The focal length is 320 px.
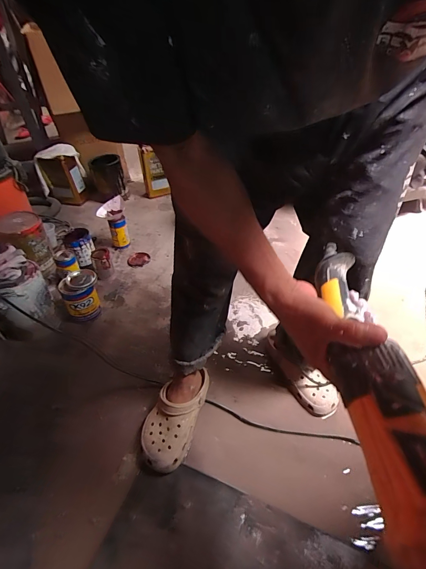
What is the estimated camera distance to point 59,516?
659 mm

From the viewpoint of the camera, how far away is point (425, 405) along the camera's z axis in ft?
0.936

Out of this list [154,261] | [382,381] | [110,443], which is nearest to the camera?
[382,381]

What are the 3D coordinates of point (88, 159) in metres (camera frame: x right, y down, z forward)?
(-0.653, -0.653, 1.682)

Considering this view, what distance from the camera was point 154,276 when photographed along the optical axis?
1230mm

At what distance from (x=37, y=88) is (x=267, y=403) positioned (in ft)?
6.352

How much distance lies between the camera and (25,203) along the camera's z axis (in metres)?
1.680

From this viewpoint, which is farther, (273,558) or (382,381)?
(273,558)

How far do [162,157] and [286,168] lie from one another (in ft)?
0.684

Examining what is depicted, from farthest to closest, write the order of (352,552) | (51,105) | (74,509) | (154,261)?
1. (51,105)
2. (154,261)
3. (74,509)
4. (352,552)

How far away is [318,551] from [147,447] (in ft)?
1.288

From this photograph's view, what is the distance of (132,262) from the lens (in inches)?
51.27

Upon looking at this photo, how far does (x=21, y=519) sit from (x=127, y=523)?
20.6cm

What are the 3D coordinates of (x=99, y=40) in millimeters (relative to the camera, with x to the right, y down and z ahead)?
(-76, -163, 215)

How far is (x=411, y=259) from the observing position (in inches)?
58.10

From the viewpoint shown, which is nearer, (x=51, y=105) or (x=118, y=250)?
(x=118, y=250)

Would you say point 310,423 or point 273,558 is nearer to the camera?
point 273,558

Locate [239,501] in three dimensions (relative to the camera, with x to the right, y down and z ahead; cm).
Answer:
(5.5, 45.7, 67.4)

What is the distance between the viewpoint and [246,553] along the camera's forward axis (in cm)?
60.9

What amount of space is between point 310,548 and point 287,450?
19.2 centimetres

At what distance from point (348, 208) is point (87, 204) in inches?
58.08

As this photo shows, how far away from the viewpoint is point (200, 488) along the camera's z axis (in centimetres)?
69.4

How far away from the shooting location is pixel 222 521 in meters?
0.644
